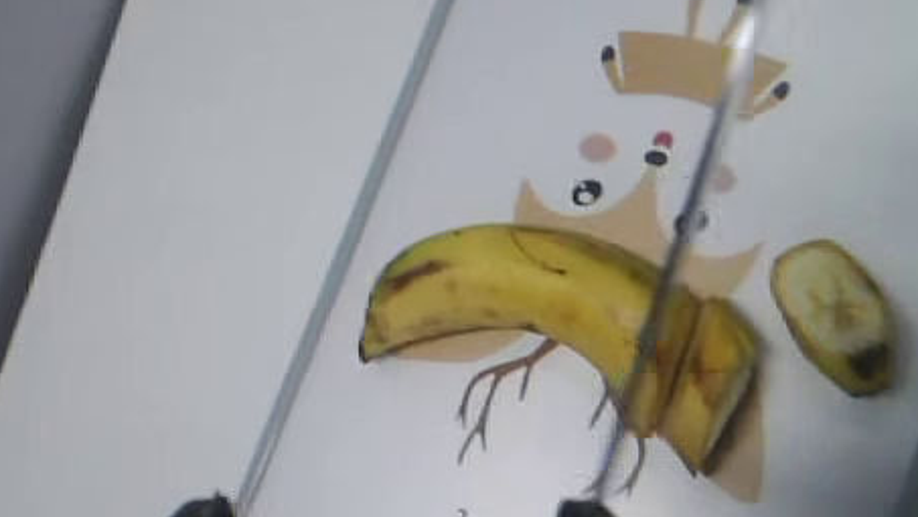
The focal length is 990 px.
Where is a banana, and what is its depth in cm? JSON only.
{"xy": [835, 309], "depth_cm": 30.9}
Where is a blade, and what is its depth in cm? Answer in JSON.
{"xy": [740, 57], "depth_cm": 35.9}
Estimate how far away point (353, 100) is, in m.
0.43
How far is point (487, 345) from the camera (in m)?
0.38
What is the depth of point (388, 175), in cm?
41.4
